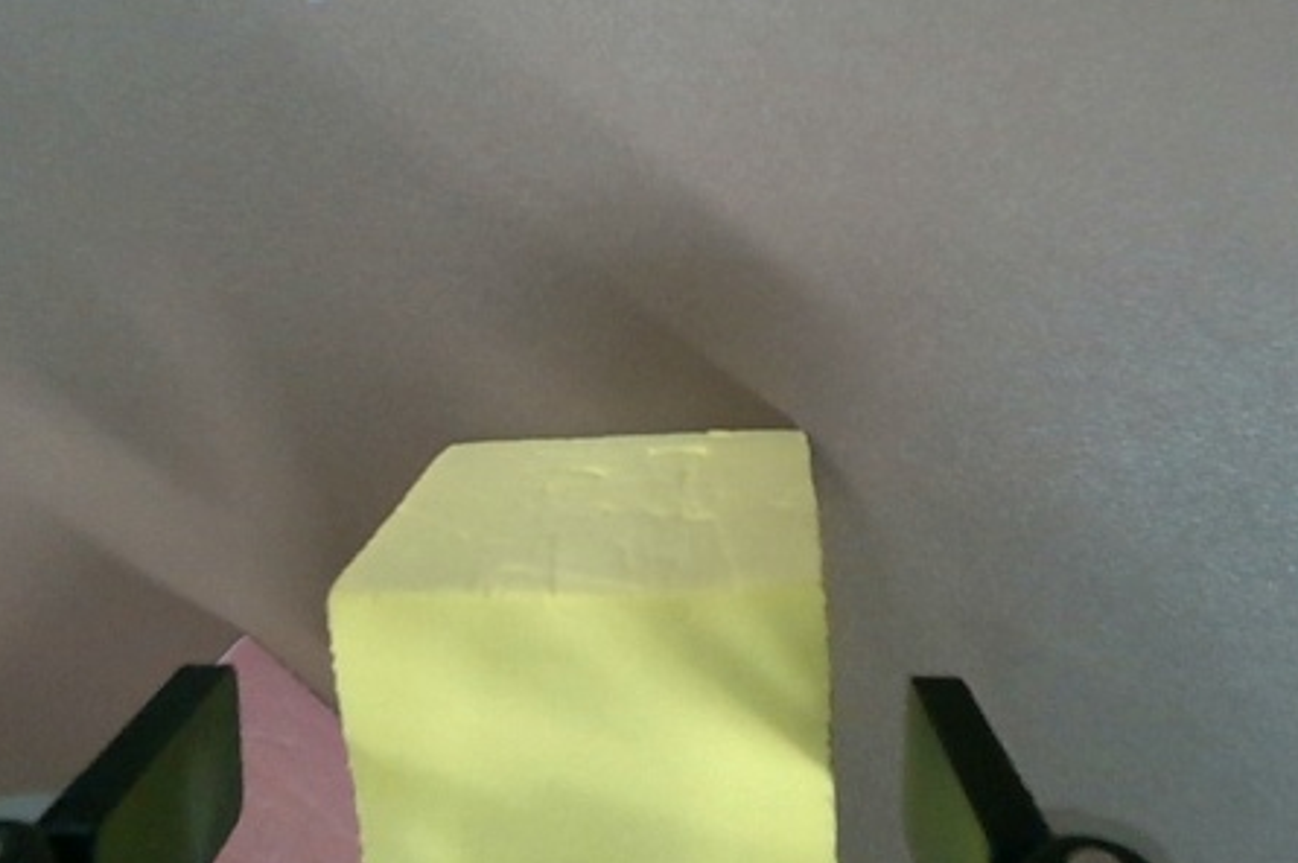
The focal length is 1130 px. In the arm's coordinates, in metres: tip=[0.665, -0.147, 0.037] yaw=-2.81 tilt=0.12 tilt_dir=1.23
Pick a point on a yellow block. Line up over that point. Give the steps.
Yellow block: at (593, 704)
Spot straight below the gripper: (574, 734)
Offset right in the picture: about 0.006 m
Offset up in the picture: about 0.017 m
Picture right, in the arm's axes = (cos(yaw), sin(yaw)) = (cos(-2.81), sin(-2.81)) = (-0.946, -0.326)
Picture up, in the arm's axes = (-sin(yaw), cos(yaw)) = (0.326, -0.946)
Move = offset right * picture right + offset up * picture up = 0.006 * (-0.946, -0.326) + 0.017 * (0.326, -0.946) = (0.000, -0.018) m
New position = tip + move = (0.665, -0.147) + (0.000, -0.018) = (0.665, -0.165) m
Length of the move = sqrt(0.000^2 + (-0.018)^2) = 0.018 m
Already lined up (within 0.02 m)? 0.018 < 0.02, so yes
